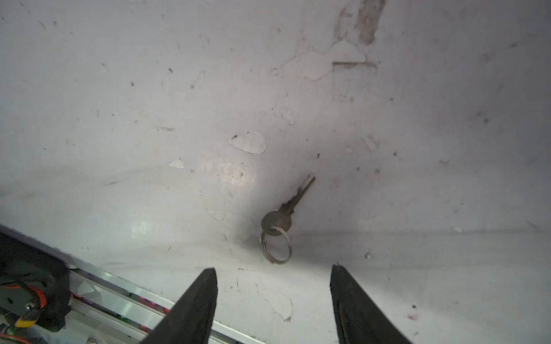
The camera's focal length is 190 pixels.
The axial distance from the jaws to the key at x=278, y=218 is 2.2 cm.
